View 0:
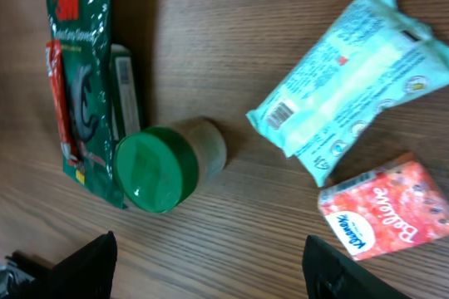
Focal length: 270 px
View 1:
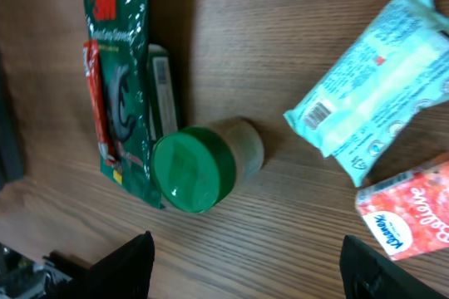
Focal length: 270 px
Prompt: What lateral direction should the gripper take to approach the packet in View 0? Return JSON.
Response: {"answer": "right"}

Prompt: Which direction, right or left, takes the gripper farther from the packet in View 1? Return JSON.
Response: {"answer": "left"}

